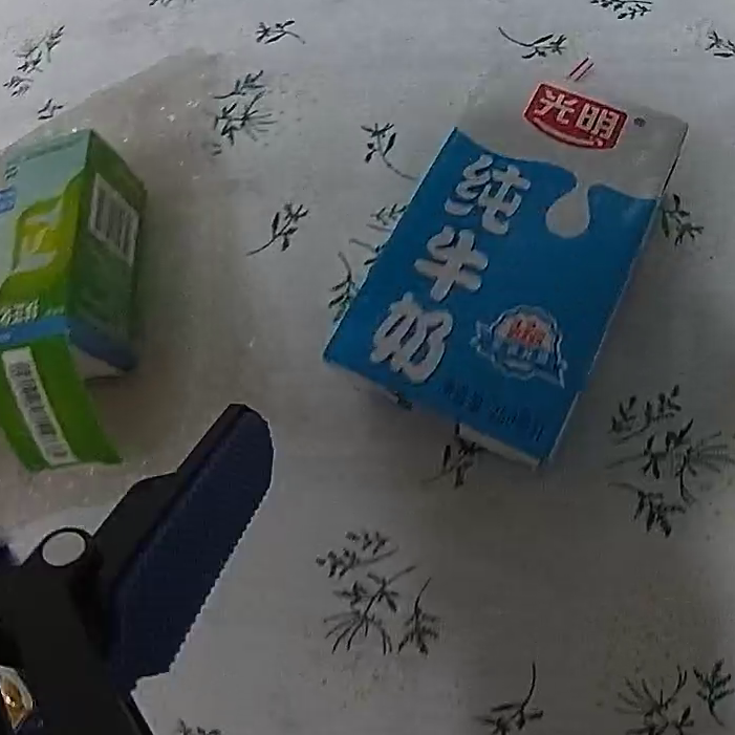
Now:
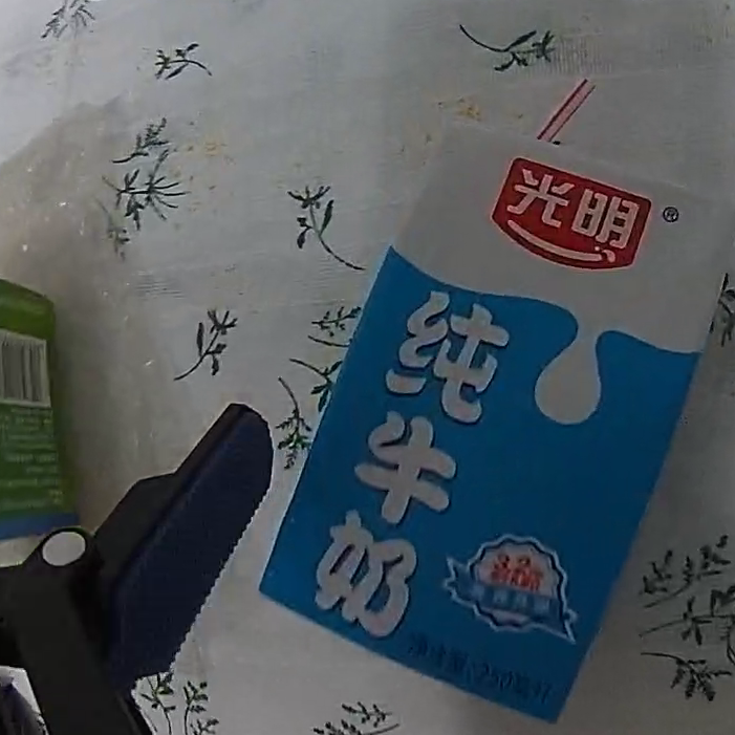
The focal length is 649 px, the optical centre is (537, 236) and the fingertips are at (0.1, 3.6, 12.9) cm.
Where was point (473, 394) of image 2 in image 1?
[503, 217]
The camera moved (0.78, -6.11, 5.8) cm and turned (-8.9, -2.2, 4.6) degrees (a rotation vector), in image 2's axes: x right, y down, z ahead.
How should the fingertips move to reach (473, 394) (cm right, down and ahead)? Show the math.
In image 1: (503, 217)
Lens distortion: small
Without the rotation = (503, 217) rotated by (8.9, 2.2, -4.6) degrees = (522, 117)
Parallax in y = 117 - 394 = -277 px
Pixels from centre = 117 - 236 = -119 px
Depth = (focal length · move down - pixels from centre · move ahead) / parallax = (649 · (-6.11) - (-119) · 5.8) / (-277) = (-3965.39 - (-690.2)) / (-277) = -3275.19 / (-277) = 11.8 cm
Right of the camera = (x - centre x) · depth / focal length = (473 - 537) · 11.8 / 649 = -1.2 cm
Down from the camera = (y - centre y) · depth / focal length = (394 - 236) · 11.8 / 649 = 2.9 cm
From the fingertips = (right, down, depth) - fingertips = (-1.2, 2.9, 11.8) - (0.1, 3.6, 12.9) = (-1.3, -0.7, -1.1) cm
Between the fingers? yes
